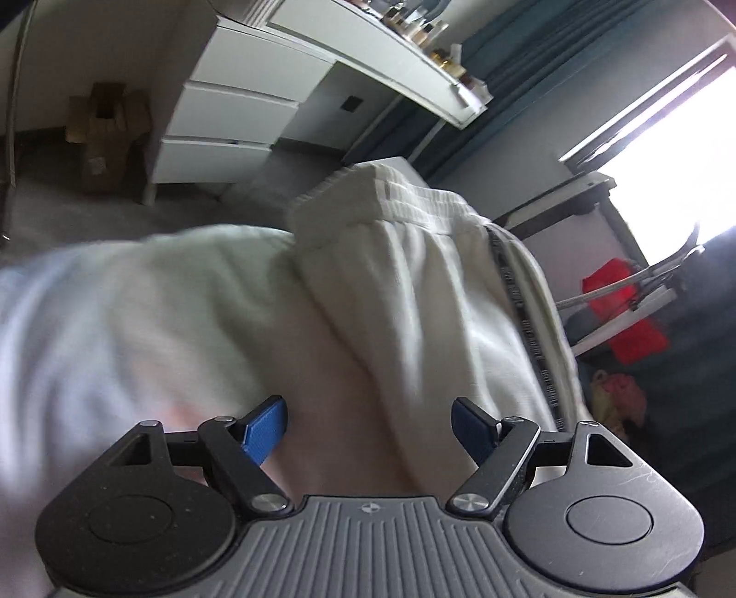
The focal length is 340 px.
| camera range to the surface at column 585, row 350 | 921 mm |
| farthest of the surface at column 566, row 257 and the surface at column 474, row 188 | The surface at column 474, row 188 |
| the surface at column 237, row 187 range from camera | 1169 mm |
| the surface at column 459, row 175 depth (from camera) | 1618 mm |
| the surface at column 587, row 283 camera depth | 1073 mm |
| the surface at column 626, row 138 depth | 1127 mm |
